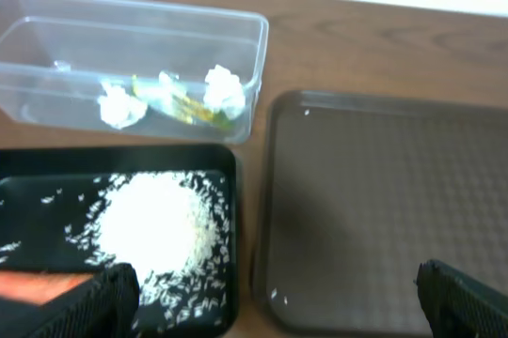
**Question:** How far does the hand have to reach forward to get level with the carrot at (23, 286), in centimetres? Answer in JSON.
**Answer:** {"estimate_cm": 12}

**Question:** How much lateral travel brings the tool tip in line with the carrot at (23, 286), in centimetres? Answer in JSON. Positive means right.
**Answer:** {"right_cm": -22}

